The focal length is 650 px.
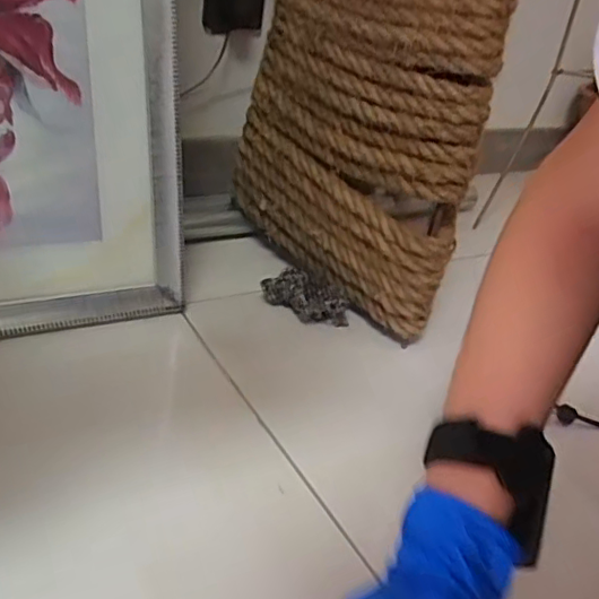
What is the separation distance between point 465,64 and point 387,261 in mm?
200

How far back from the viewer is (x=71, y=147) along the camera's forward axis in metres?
0.60

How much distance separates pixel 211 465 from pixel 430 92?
0.39 meters

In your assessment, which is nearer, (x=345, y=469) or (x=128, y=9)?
(x=345, y=469)

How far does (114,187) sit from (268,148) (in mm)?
194

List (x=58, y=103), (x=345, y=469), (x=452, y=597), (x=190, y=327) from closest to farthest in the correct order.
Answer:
(x=452, y=597)
(x=345, y=469)
(x=58, y=103)
(x=190, y=327)

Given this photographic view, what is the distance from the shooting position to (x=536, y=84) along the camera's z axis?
119.7cm

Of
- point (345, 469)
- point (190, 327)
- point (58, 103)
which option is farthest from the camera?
point (190, 327)

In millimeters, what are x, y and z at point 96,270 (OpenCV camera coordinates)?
(-205, -29, 653)

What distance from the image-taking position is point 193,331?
0.68 meters

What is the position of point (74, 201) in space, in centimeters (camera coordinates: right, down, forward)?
(-21.5, -9.3, 61.7)

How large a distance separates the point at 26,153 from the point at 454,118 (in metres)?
0.39

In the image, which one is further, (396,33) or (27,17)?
(396,33)

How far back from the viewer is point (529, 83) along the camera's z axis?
1.19 meters

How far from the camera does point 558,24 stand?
113.6cm

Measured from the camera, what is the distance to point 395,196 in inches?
25.30

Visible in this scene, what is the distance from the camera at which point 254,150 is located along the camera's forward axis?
78.4 centimetres

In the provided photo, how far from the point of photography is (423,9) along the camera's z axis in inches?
23.35

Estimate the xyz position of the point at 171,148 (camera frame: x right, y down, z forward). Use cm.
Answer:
(-12.6, -14.8, 63.8)

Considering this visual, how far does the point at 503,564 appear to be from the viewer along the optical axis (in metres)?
0.31

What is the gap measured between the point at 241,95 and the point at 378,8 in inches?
14.85

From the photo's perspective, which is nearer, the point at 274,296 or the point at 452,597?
the point at 452,597

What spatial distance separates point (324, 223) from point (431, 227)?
0.13 m
